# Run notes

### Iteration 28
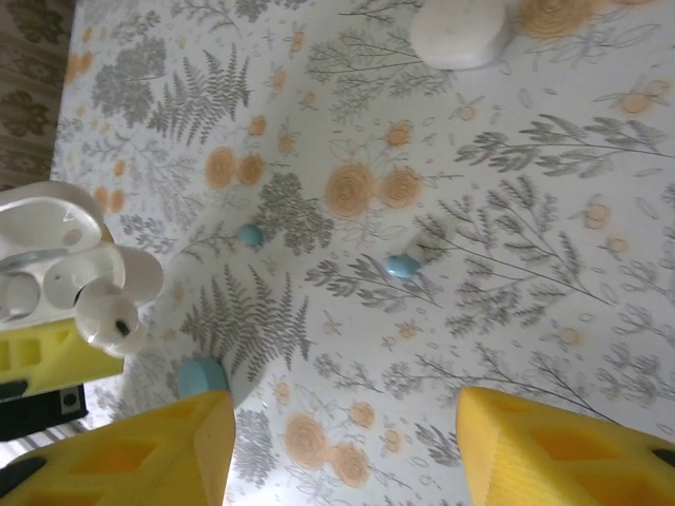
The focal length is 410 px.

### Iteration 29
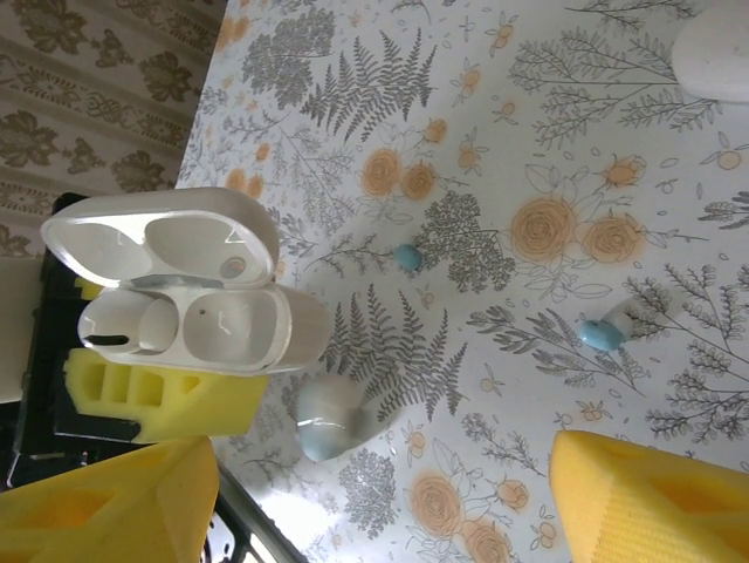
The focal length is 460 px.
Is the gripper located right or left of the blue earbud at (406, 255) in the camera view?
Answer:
left
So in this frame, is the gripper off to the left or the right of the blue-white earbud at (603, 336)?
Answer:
left
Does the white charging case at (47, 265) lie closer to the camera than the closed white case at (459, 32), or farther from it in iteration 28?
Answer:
closer
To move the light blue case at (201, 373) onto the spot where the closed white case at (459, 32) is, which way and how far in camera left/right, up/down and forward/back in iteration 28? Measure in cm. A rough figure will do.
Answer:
right 19, up 23, back 11
